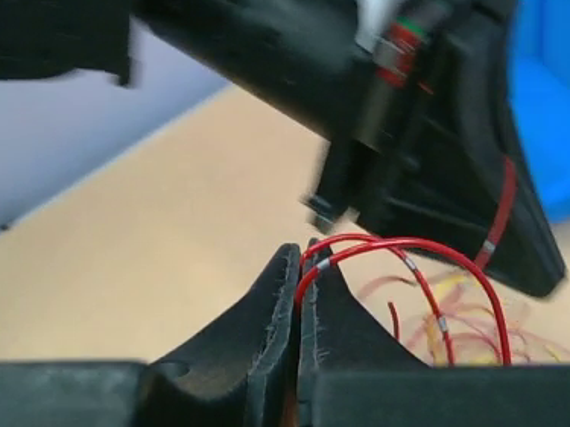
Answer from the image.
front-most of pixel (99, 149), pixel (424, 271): Pixel (424, 271)
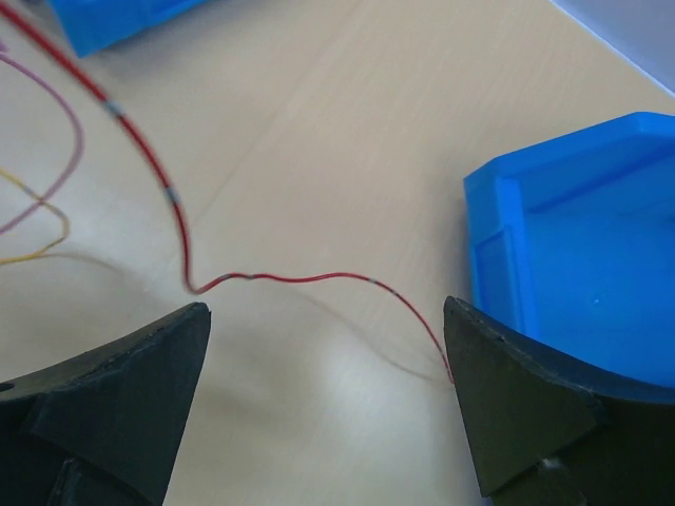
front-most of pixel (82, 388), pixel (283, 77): Pixel (82, 388)
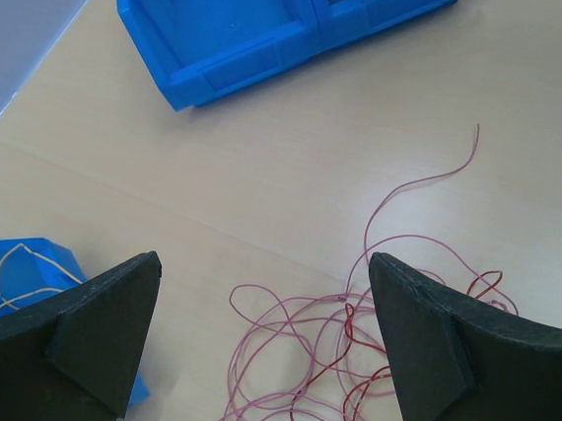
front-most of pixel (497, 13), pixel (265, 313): Pixel (265, 313)
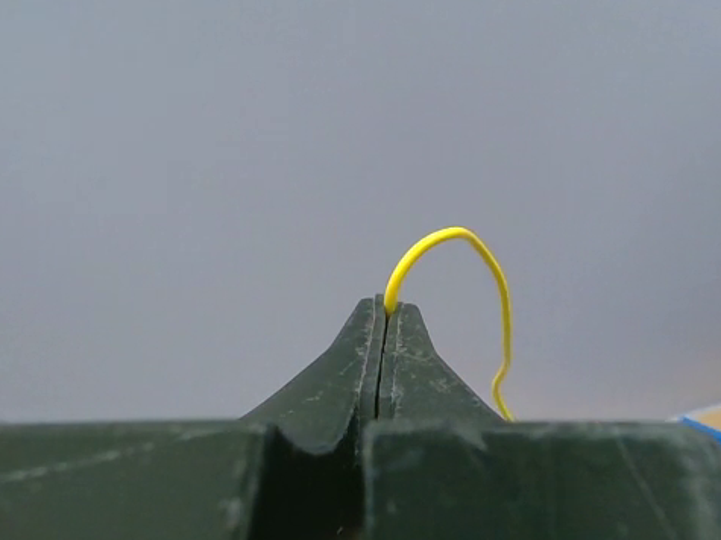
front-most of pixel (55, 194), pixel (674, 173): Pixel (55, 194)
